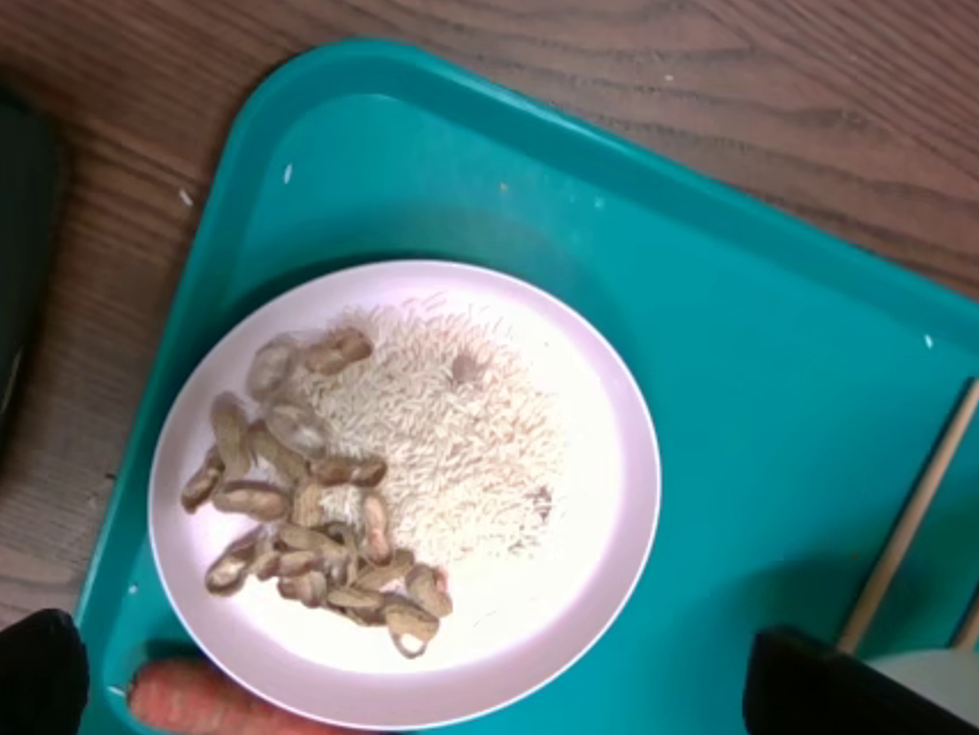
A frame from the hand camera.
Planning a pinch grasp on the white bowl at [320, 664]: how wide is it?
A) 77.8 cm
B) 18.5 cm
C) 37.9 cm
B) 18.5 cm
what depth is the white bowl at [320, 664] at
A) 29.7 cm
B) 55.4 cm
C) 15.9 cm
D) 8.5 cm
A) 29.7 cm
